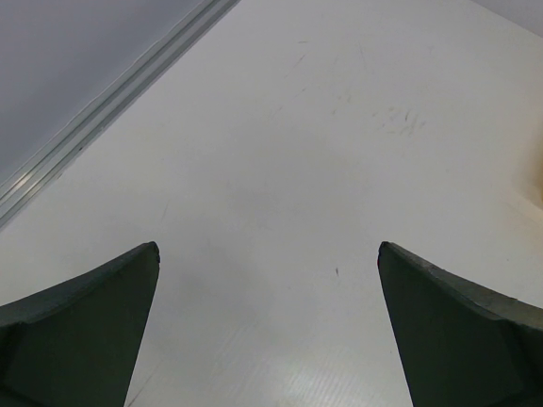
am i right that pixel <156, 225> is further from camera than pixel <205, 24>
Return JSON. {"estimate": false}
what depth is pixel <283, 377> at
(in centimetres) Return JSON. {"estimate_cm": 32.7}
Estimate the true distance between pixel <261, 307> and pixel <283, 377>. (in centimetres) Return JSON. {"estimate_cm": 6.5}
